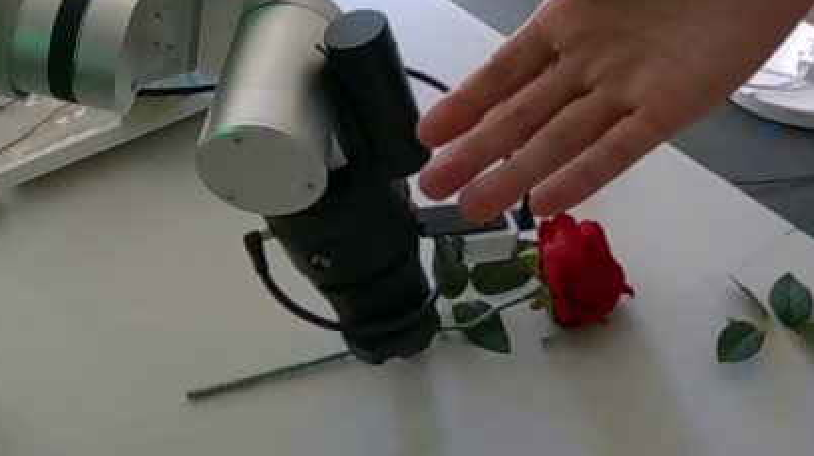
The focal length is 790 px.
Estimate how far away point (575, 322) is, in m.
0.585
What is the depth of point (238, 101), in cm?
37.5
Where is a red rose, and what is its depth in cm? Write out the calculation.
Position in the image: (581, 276)
Edges: (542, 280), (614, 260)
Apparent size = √((614 − 542)² + (280 − 260)²) = 75 px
Actual size ≈ 5.4 cm
Depth = focal length × actual size ÷ apparent size = 790 × 5.4 ÷ 75 = 56.9 cm
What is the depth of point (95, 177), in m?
0.815
